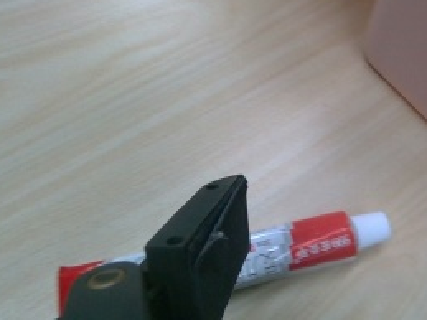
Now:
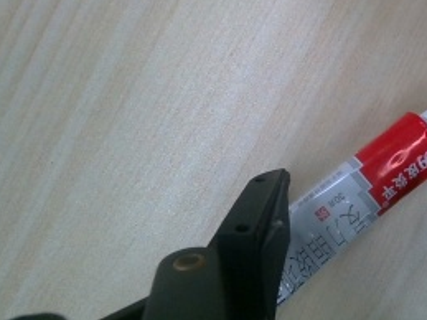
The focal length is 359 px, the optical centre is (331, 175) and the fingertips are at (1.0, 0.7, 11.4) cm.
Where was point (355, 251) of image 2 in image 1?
[263, 301]
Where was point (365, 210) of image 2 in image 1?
[280, 259]
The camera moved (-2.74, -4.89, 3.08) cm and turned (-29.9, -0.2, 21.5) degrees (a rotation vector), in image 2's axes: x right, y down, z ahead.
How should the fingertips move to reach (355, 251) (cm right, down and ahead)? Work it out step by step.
In image 1: (263, 301)
Lens distortion: small
Corrected for the turn = (263, 301) rotated by (29.9, 0.2, -21.5) degrees = (282, 127)
Parallax in y = 127 - 251 = -124 px
Pixels from centre = 127 - 175 = -48 px
Depth = (focal length · move down - pixels from centre · move ahead) / parallax = (359 · (-4.89) - (-48) · 3.08) / (-124) = (-1755.51 - (-147.84)) / (-124) = -1607.67 / (-124) = 13.0 cm
Right of the camera = (x - centre x) · depth / focal length = (355 - 331) · 13.0 / 359 = 0.9 cm
Down from the camera = (y - centre y) · depth / focal length = (251 - 175) · 13.0 / 359 = 2.8 cm
Offset = (right, down, depth) - fingertips = (0.9, 2.8, 13.0) - (1.0, 0.7, 11.4) = (-0.1, 2.1, 1.6) cm
Is that point where the fingertips would close? no
